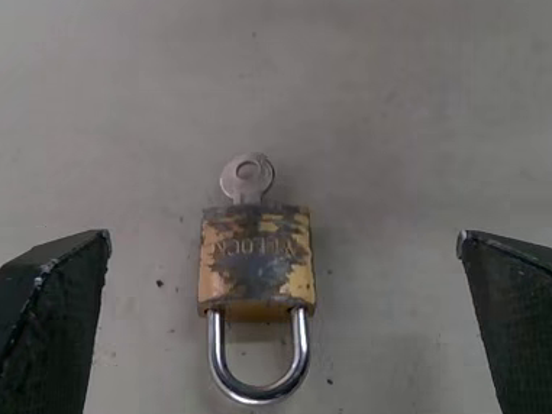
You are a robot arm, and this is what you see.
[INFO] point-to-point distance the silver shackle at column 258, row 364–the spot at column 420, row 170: 6.1 centimeters
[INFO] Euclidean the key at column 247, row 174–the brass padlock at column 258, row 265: 2.8 centimeters
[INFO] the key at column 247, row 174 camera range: 13.6 centimeters
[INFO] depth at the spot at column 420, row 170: 13.9 centimeters
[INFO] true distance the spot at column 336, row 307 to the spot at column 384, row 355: 1.3 centimeters
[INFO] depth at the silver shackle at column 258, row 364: 11.2 centimeters
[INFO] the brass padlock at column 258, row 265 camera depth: 11.6 centimeters
